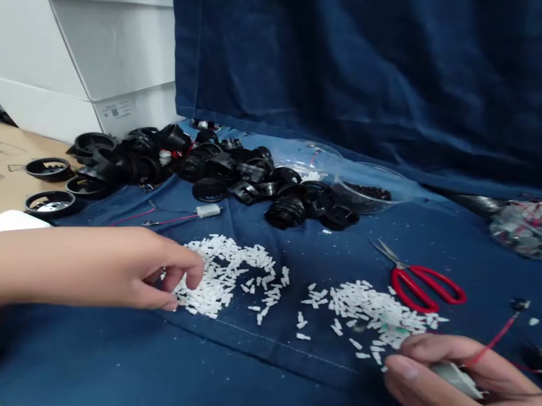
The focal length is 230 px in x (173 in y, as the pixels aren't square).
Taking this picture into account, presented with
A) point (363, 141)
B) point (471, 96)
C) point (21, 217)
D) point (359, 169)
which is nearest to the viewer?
point (21, 217)

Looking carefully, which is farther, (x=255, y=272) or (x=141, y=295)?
(x=255, y=272)

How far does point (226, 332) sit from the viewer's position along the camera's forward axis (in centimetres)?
21.1

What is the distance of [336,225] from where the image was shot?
1.291 ft

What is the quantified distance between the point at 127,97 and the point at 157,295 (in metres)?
0.436

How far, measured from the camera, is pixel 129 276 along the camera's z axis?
14.1cm

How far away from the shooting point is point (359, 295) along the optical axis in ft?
0.959

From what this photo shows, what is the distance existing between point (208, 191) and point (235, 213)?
65 mm

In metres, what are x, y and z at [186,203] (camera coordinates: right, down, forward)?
(-0.139, 0.001, 0.357)

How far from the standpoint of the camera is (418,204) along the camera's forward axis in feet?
1.651

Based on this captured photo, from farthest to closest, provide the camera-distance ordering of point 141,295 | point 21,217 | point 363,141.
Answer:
point 363,141 > point 21,217 > point 141,295

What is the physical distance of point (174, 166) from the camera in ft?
1.297

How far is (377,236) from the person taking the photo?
0.401 m

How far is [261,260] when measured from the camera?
0.296 meters

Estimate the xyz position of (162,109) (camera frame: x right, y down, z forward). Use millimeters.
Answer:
(-244, -274, 504)

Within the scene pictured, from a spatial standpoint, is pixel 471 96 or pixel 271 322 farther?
pixel 471 96

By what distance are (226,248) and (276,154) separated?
0.357 m

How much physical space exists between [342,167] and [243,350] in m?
0.491

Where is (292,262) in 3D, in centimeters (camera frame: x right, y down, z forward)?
(2.7, 10.9, 30.6)

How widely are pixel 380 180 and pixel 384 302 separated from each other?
0.334m

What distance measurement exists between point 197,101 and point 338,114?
264mm

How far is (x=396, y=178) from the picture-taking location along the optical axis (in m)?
0.555

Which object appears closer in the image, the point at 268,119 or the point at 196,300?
the point at 196,300
